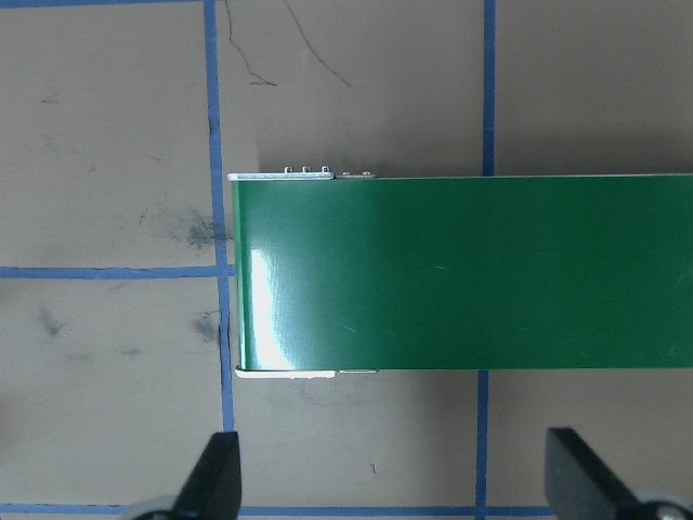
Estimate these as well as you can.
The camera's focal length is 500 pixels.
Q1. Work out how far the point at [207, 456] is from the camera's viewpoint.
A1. 0.130 m.

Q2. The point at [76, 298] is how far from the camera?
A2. 0.469 m.

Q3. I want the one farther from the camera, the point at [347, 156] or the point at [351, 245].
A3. The point at [347, 156].

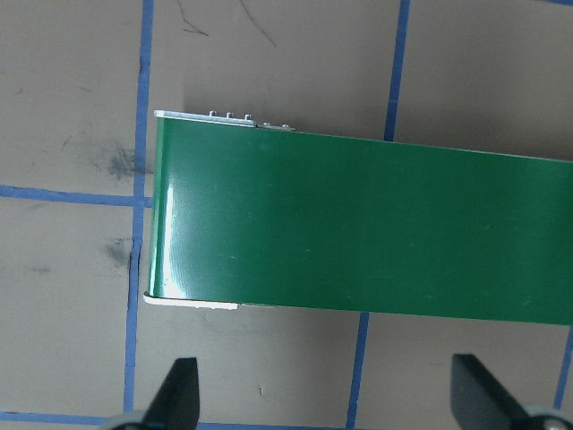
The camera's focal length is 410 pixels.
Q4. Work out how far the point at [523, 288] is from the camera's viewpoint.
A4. 0.377 m.

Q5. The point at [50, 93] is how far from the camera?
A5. 0.389 m.

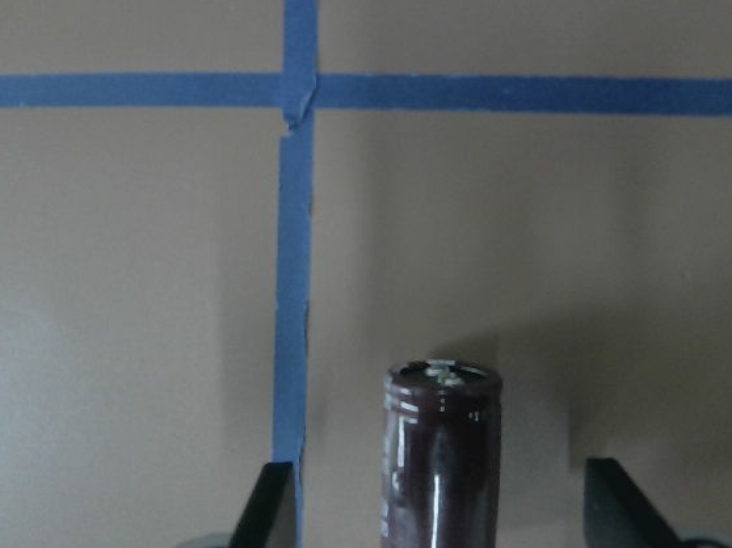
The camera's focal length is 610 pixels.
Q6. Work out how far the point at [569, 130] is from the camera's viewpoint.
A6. 0.160 m.

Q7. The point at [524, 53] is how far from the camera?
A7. 0.160 m.

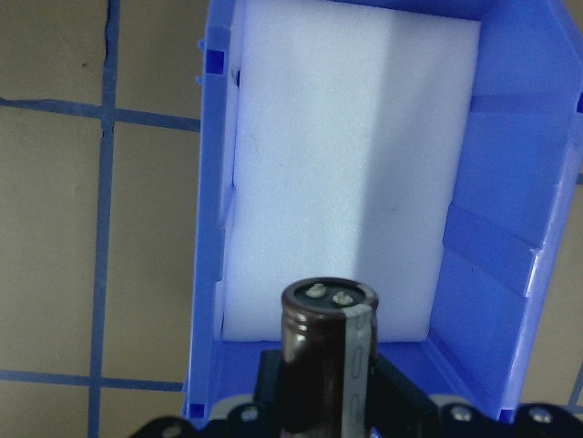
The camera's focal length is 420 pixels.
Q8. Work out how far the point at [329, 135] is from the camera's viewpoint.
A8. 0.332 m.

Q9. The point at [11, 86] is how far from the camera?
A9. 0.314 m.

